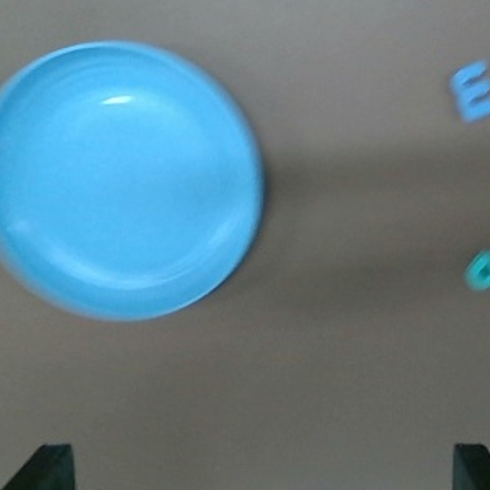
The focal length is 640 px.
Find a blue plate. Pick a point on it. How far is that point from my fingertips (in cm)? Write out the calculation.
Where the fingertips would meet: at (266, 458), depth ~ 16.4 cm
Blue plate: at (115, 159), depth ~ 46.3 cm
Forward = object depth - fingertip depth = 46.3 - 16.4 = 29.9 cm
Right of the fingertips ~ -12.8 cm
Down from the fingertips ~ -10.3 cm
Distance = sqrt(forward**2 + right**2 + down**2) = sqrt(29.9**2 + (-12.8)**2 + (-10.3)**2) = 34.1 cm
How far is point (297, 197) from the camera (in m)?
0.48
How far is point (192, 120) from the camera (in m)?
0.46
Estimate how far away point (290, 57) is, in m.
0.45
